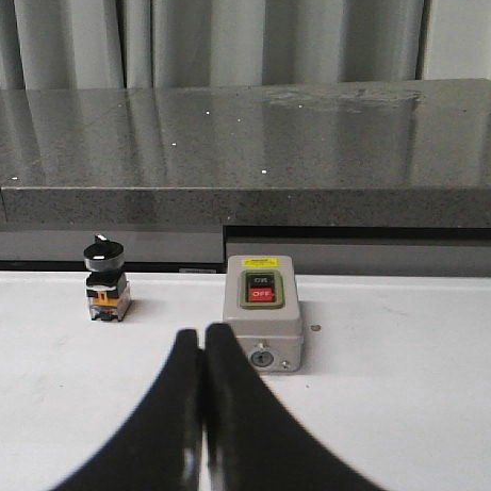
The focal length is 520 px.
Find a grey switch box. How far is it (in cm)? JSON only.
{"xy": [263, 311], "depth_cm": 38.6}
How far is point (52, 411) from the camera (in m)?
0.371
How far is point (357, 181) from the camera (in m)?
0.496
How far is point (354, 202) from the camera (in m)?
0.484
